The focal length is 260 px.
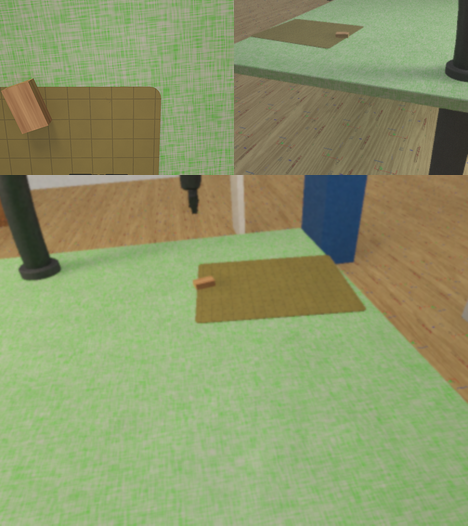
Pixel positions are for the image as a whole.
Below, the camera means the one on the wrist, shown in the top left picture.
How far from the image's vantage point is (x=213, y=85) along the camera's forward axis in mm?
232

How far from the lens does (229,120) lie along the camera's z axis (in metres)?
0.240

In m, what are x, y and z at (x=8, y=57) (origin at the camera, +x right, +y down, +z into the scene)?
(-0.093, -0.026, 0.233)

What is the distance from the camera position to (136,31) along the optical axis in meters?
0.223

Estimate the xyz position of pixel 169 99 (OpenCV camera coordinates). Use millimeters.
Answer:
(47, 11, 237)

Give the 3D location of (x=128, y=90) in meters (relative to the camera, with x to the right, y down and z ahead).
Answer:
(0.011, 0.002, 0.235)

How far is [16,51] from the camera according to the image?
0.231 meters

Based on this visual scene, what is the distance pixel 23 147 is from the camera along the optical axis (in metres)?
0.253

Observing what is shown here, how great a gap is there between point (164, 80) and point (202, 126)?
0.189ft

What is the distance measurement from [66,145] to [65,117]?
2.9 centimetres

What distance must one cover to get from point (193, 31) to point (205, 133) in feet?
0.313

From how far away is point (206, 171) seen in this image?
0.255 m

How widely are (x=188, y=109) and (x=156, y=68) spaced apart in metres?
0.049

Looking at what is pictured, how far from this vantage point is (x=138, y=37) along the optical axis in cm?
22.4

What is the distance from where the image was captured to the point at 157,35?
0.223 meters

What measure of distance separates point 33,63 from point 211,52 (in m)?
0.155

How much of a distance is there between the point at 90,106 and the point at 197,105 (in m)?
0.097

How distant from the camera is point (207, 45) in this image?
223 millimetres
